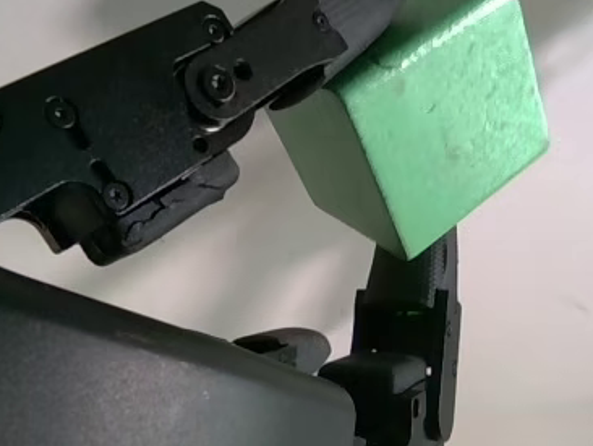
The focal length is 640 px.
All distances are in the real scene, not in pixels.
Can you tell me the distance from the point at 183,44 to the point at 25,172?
0.095 ft

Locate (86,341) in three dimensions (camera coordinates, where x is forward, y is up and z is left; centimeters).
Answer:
(6.3, -1.2, 2.1)

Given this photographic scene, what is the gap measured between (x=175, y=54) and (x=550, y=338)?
593 mm

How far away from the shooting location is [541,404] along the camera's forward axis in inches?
29.08

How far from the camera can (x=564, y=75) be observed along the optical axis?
35.7 centimetres

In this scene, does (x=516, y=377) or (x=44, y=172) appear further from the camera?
(x=516, y=377)

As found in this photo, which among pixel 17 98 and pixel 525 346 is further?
pixel 525 346

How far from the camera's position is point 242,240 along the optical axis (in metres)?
0.39

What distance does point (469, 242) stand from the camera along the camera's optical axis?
452mm

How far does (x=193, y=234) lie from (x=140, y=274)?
0.145 feet

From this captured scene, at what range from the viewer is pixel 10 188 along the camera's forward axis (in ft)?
0.25

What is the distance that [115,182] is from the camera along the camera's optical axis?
8.4 centimetres

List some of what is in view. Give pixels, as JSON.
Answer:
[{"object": "green block", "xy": [426, 133]}]

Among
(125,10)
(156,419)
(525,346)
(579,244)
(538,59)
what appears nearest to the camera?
(156,419)

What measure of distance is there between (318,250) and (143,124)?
13.22 inches

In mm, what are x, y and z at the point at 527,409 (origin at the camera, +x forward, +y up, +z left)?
(740, -219, -271)

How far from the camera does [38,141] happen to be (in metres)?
0.08

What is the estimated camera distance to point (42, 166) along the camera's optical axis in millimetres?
78
